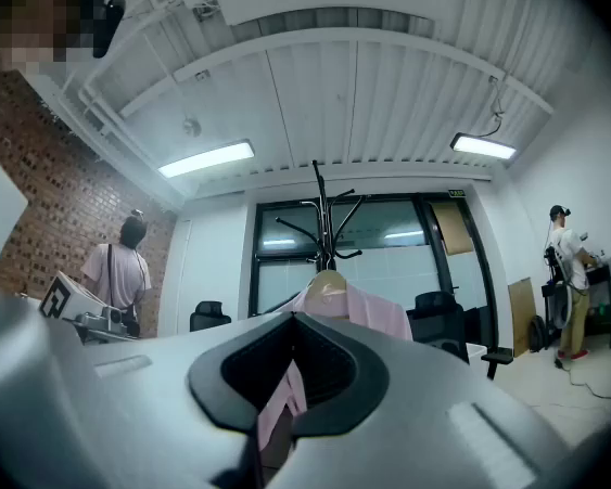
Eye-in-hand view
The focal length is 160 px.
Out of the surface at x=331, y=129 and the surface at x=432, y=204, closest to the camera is the surface at x=331, y=129.
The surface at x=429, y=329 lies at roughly 0.97 m from the camera.
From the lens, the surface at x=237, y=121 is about 1.41 m away.
